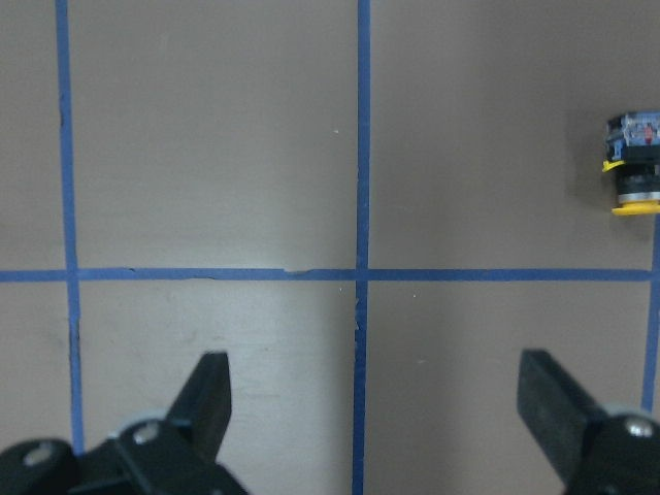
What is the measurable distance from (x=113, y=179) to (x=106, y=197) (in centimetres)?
1.6

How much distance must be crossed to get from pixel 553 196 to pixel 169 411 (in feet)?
1.174

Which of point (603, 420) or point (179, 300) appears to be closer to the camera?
point (603, 420)

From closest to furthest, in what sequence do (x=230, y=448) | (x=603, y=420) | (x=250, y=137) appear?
(x=603, y=420)
(x=250, y=137)
(x=230, y=448)

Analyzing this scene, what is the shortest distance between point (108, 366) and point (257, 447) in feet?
0.470

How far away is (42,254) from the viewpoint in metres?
0.398

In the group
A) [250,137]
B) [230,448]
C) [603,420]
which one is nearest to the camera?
[603,420]

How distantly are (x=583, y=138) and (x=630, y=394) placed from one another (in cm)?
21.7

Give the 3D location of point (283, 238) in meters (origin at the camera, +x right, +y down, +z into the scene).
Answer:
(-0.045, -0.006, 0.394)

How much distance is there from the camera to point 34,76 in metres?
0.383

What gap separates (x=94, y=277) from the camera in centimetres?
40.0

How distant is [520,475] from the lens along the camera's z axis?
1.350 ft

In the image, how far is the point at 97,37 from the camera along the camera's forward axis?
0.380 meters

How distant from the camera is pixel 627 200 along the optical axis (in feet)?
1.192

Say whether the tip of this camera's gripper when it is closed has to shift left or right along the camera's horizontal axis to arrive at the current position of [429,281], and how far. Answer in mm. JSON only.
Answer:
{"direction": "right", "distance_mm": 63}

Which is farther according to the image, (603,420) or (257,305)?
(257,305)

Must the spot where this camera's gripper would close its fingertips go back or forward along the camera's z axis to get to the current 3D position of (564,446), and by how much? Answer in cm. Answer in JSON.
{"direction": "back", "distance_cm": 4.5}

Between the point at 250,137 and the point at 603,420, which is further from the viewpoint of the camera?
the point at 250,137

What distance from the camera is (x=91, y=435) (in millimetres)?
413

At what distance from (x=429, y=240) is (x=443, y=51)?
0.150 m

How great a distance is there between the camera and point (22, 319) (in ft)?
1.325

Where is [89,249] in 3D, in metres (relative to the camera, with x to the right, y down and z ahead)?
(-0.205, 0.003, 0.397)

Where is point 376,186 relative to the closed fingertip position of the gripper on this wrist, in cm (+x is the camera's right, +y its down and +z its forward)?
(2.0, -8.7, 23.0)

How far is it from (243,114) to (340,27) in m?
0.102

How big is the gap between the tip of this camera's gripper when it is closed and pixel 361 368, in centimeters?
25.4

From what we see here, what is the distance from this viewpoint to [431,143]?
385 millimetres

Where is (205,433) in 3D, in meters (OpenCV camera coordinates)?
(-0.033, 0.047, 0.119)
